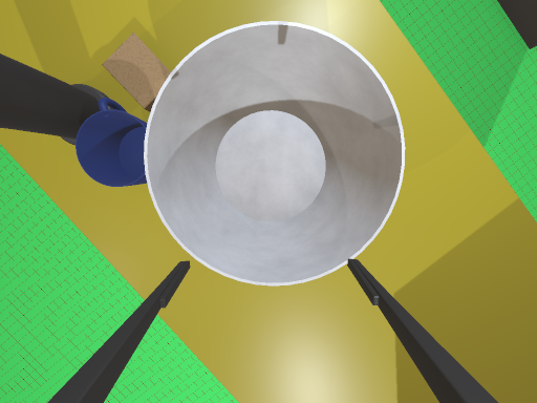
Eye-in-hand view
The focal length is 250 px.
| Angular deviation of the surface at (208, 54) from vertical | 0° |
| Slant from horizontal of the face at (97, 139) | 88° |
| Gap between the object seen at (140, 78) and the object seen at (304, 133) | 0.087 m |
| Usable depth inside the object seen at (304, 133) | 0.173 m |
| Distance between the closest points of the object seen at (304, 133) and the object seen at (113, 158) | 0.037 m |
